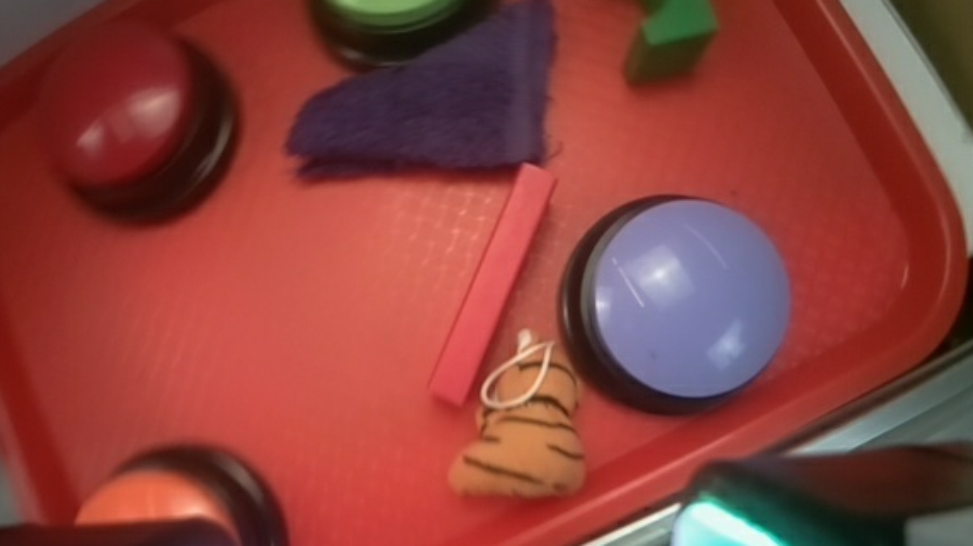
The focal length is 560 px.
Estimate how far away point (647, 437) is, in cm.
22.2
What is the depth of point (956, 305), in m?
0.21
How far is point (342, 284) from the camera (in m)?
0.23
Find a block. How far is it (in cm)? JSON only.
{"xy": [492, 284], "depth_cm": 20.8}
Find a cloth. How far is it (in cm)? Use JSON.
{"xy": [436, 104], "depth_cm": 22.0}
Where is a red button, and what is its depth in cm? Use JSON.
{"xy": [131, 113], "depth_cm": 21.5}
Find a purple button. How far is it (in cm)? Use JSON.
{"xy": [679, 298], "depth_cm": 19.2}
